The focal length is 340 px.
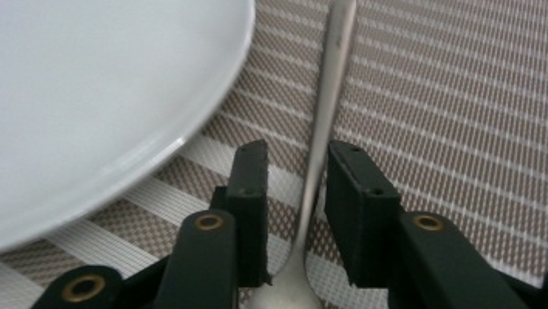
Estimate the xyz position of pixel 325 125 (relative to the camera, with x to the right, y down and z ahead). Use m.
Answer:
(0.019, -0.010, 0.121)

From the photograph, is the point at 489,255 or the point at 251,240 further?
the point at 489,255

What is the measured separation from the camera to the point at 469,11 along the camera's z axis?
0.163 metres

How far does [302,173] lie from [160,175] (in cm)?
5.0

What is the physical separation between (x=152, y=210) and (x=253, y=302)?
4.9 cm

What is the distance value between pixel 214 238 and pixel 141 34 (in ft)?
0.378

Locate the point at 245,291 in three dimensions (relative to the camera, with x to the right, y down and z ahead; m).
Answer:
(-0.007, 0.035, 0.085)

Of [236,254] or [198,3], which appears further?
[198,3]

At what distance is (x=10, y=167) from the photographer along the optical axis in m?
0.112

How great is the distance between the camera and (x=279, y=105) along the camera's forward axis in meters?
0.133

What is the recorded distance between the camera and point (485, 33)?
6.12 inches

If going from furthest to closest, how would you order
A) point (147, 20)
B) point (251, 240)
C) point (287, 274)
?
point (147, 20) → point (287, 274) → point (251, 240)

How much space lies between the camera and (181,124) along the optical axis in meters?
0.106

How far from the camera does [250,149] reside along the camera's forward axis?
0.096 metres

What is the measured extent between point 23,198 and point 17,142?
2.9 cm

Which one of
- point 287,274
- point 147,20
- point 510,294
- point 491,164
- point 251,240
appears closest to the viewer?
point 510,294

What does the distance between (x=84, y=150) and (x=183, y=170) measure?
35 mm

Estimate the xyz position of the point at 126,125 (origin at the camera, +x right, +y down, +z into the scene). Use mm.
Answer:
(-53, -10, 119)

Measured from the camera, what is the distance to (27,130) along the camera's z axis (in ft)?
0.396

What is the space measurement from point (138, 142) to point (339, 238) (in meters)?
0.068

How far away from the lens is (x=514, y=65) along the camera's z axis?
146 millimetres

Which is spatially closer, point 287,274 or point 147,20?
point 287,274

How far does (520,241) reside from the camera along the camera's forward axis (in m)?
0.109
